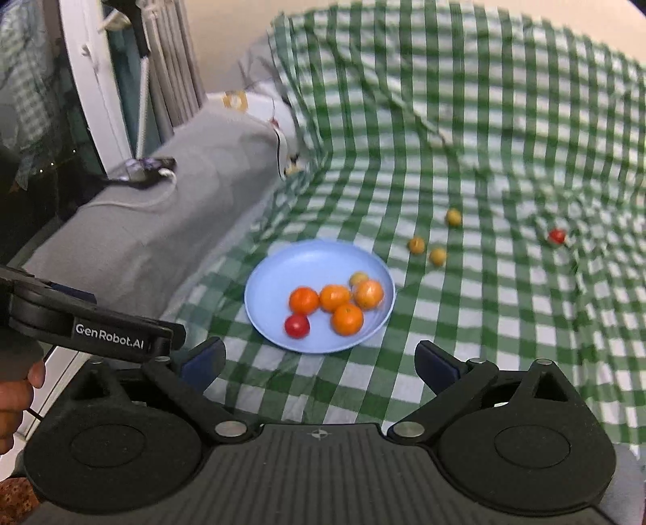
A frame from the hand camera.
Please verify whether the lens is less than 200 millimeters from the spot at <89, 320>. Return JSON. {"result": true}
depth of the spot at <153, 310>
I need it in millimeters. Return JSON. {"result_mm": 371}
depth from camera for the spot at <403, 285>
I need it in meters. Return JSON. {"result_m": 0.419}
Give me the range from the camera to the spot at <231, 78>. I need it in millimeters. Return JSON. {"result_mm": 661}
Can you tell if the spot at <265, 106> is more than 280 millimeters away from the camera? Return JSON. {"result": true}
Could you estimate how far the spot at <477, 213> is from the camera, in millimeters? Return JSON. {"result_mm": 518}
